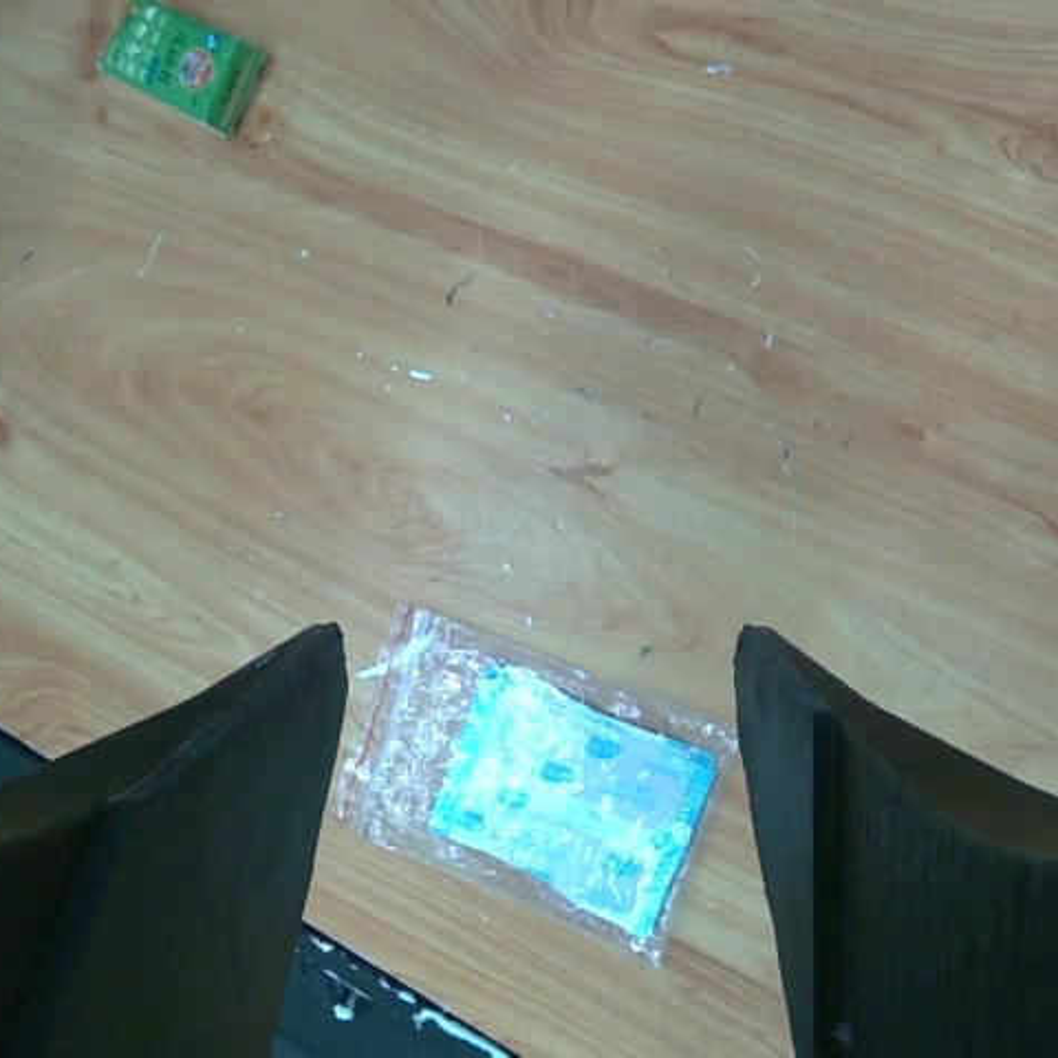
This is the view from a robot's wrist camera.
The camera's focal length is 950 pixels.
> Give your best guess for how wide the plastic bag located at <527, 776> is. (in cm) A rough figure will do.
8 cm
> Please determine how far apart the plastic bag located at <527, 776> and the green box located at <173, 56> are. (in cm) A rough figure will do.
30 cm
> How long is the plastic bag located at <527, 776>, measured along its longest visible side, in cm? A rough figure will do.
13 cm
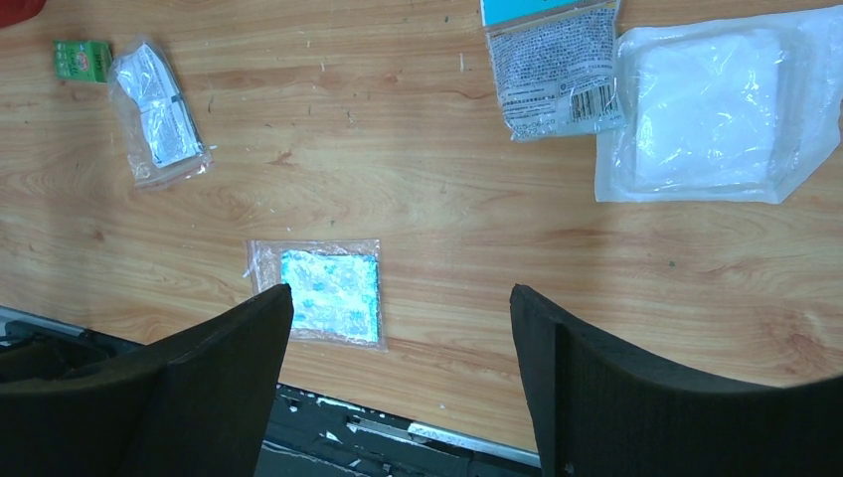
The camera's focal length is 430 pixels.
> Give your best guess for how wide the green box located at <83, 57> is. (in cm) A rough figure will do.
3 cm
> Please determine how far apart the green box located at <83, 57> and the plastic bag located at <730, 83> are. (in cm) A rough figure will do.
49 cm
